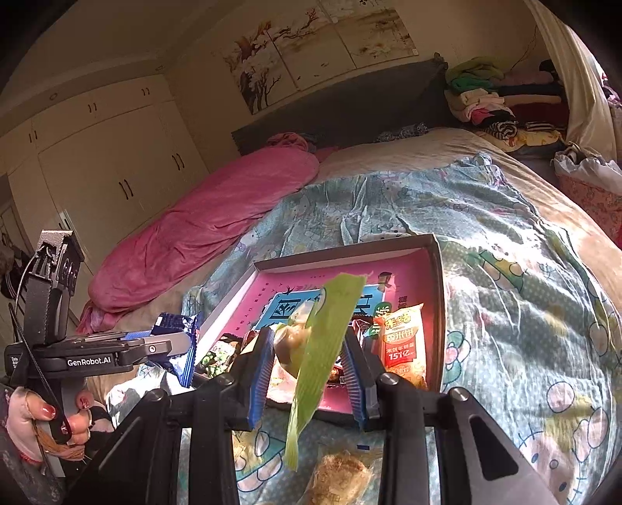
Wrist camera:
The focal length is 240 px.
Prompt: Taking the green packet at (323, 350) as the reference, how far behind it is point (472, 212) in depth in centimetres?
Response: About 23.7 cm

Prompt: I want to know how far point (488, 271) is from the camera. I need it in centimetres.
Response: About 21.1 cm

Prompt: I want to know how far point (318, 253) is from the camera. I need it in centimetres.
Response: About 35.8 cm

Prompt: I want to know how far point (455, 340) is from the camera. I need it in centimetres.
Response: About 17.8 cm

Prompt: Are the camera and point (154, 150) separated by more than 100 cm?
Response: Yes

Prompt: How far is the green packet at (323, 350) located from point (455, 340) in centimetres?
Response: About 15.2 cm

